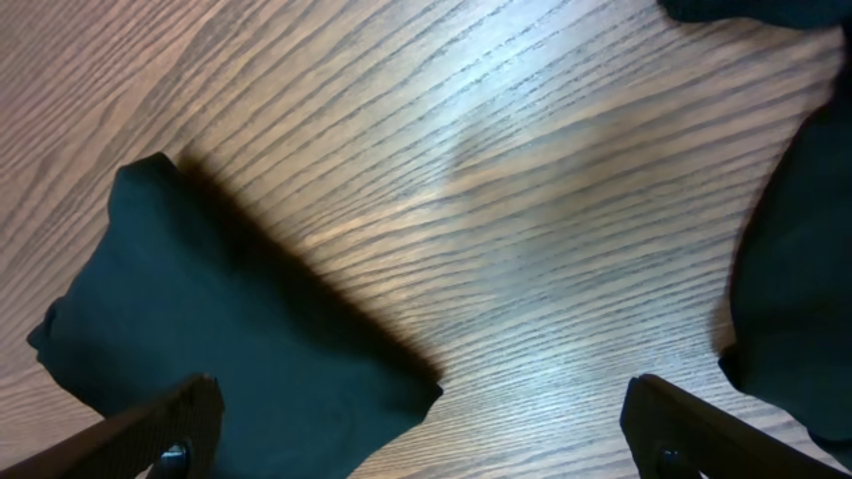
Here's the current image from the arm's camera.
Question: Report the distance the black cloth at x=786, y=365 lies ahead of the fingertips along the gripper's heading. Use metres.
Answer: 0.068 metres

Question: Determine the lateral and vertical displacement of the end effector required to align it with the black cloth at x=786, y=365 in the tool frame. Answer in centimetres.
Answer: right 15.0 centimetres, down 5.0 centimetres

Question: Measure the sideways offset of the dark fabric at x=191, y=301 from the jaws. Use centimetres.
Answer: left 12.1 centimetres

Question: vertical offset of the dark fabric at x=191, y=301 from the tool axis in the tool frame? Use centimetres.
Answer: down 5.2 centimetres

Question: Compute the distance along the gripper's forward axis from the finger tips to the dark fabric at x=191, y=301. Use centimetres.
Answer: 11.8 centimetres

